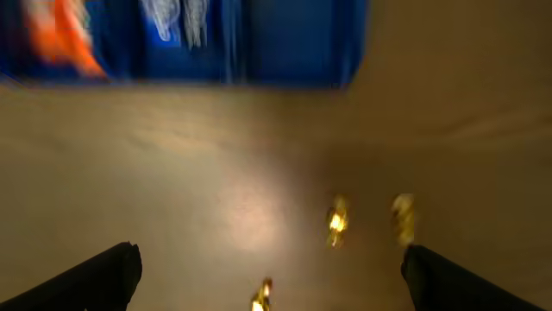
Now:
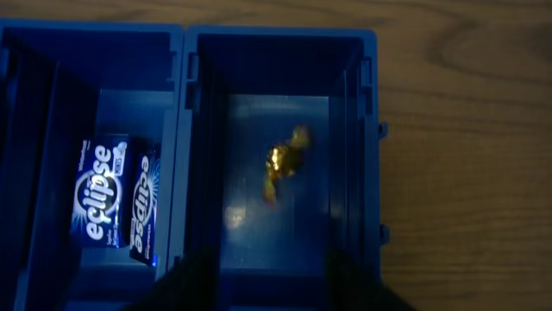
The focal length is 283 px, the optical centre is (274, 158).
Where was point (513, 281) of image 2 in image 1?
[451, 85]
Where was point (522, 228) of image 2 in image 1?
[462, 49]
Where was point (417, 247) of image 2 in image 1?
[388, 62]
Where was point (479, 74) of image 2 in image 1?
out of view
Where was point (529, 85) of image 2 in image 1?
out of view
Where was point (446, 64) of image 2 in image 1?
out of view
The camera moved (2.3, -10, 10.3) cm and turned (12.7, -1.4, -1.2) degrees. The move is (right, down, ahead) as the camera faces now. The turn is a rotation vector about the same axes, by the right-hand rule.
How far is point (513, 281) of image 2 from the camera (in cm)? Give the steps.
Same point in image 1: (451, 85)
Lens distortion: small
Without the rotation = (451, 85) rotated by (-12.7, 1.4, 1.2) degrees = (456, 152)
Shift in y = 152 − 281 = -129 px
Pixels from centre = 152 − 158 = -6 px
Depth = (focal length × move down − pixels from centre × move ahead) ÷ shift = (283 × (-10) − (-6) × 10.3) ÷ (-129) = (-2830 − (-61.8)) ÷ (-129) = -2768.2 ÷ (-129) = 21.5 cm
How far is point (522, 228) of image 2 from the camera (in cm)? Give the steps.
Same point in image 1: (462, 49)
Lens distortion: small
Without the rotation = (462, 49) rotated by (-12.7, 1.4, 1.2) degrees = (463, 119)
Shift in y = 119 − 228 = -109 px
Pixels from centre = 119 − 158 = -39 px
Depth = (focal length × move down − pixels from centre × move ahead) ÷ shift = (283 × (-10) − (-39) × 10.3) ÷ (-109) = (-2830 − (-401.7)) ÷ (-109) = -2428.3 ÷ (-109) = 22.3 cm
